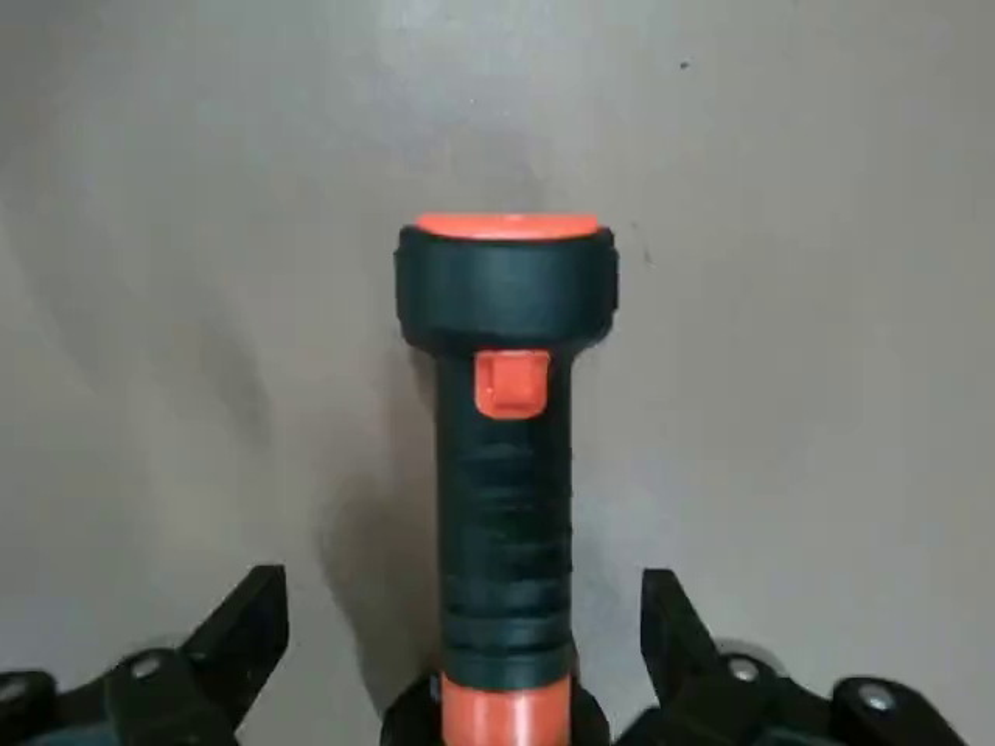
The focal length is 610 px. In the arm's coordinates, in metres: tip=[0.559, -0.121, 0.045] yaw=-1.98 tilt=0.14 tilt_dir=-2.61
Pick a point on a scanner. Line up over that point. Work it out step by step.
Scanner: at (507, 544)
Going straight down, the gripper lands at: (468, 577)
Offset right in the image ≈ 0.008 m
Offset up in the image ≈ 0.020 m
Image right, in the arm's axes = (cos(yaw), sin(yaw)) = (cos(-1.98), sin(-1.98)) = (-0.398, -0.917)
Image up, in the arm's axes = (-sin(yaw), cos(yaw)) = (0.917, -0.398)
Move = offset right × image right + offset up × image up = 0.008 × (-0.398, -0.917) + 0.020 × (0.917, -0.398) = (0.015, -0.015) m
Goal = tip + move = (0.559, -0.121) + (0.015, -0.015) = (0.574, -0.136) m
Distance to move = √(0.015² + (-0.015)²) = 0.021 m
Lined up before the move (within 0.02 m)? 0.021 ≥ 0.02, so no
